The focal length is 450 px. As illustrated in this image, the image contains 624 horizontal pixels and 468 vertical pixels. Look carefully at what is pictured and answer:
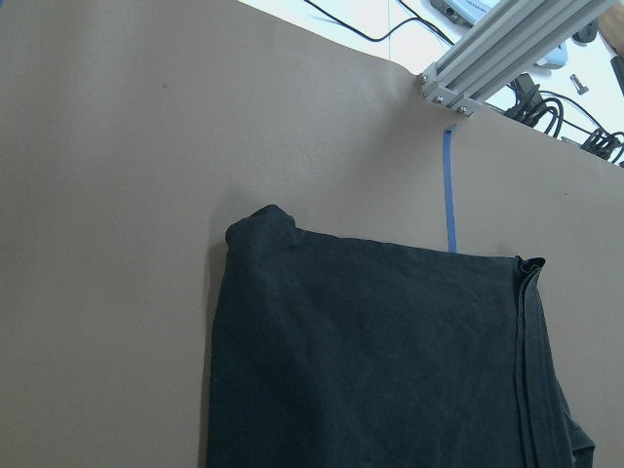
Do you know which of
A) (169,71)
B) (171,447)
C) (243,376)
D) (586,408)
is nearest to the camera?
(171,447)

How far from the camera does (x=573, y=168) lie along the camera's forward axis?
568mm

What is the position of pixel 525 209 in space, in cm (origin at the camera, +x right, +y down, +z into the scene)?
(23.3, -3.0, 49.7)

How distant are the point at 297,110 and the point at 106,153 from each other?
0.538 feet

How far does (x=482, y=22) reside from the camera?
40.7cm

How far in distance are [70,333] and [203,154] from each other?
154 millimetres

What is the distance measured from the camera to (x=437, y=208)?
1.435 ft

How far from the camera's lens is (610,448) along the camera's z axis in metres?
0.436

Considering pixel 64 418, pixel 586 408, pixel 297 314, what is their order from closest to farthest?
pixel 64 418
pixel 297 314
pixel 586 408

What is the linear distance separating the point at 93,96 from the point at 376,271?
25.1 centimetres

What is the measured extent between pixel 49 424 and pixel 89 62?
24.2 centimetres

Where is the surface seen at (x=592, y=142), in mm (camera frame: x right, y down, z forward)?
(438, -147, 708)

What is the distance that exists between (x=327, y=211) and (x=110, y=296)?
179 millimetres

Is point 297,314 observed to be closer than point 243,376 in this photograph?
No

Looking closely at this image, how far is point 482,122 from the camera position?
1.676 ft

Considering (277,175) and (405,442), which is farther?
(277,175)

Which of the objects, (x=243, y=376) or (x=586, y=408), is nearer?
(x=243, y=376)

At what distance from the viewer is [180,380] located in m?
0.286

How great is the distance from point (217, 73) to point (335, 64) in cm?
12.3

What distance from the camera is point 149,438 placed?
266 mm

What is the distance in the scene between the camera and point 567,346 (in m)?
0.458

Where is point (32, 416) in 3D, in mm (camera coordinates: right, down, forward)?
(-151, 97, 244)

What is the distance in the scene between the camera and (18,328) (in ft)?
0.834
